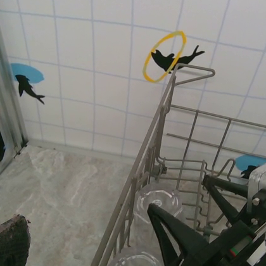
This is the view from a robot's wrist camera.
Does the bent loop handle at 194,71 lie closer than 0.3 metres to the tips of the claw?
no
